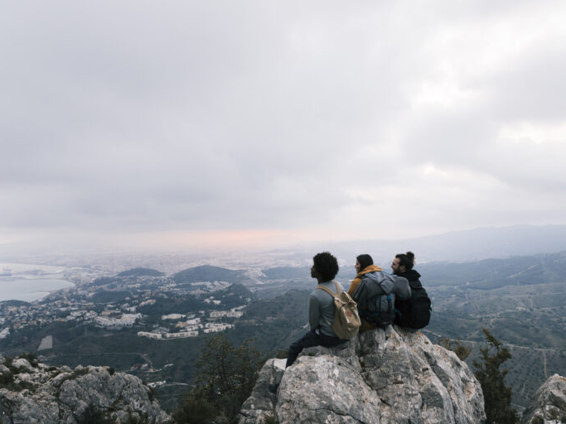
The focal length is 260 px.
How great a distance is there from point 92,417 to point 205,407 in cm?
1721

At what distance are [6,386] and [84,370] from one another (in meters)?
5.38

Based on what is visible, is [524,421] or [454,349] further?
[454,349]

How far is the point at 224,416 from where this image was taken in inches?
395

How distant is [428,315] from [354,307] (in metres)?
3.63

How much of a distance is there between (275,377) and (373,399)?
449 cm

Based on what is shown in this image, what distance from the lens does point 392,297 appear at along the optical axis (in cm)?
755

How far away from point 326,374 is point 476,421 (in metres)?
6.27

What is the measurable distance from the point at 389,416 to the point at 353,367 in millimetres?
1329

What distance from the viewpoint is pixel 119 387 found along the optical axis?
2461 centimetres

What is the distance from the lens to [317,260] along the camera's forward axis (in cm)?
690

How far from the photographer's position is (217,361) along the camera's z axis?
21205 millimetres

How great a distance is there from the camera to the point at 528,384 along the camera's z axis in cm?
6478

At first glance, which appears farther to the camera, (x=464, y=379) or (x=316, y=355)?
(x=464, y=379)

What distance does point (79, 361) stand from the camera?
260ft

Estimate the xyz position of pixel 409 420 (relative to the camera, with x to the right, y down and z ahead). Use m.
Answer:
(3.24, 5.43, 6.30)

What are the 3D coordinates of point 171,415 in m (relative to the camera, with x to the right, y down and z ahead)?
(-4.94, 9.38, 11.41)

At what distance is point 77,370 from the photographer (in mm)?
24306

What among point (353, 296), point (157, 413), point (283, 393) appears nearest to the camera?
point (283, 393)

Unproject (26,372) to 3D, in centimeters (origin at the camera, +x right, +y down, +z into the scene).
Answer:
(-2249, 1463, 2281)

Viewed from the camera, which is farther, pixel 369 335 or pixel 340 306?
pixel 369 335

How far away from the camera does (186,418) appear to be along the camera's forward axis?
1048cm

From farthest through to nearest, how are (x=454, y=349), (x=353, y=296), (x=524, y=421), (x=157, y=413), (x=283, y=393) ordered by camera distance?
(x=157, y=413) → (x=454, y=349) → (x=524, y=421) → (x=353, y=296) → (x=283, y=393)
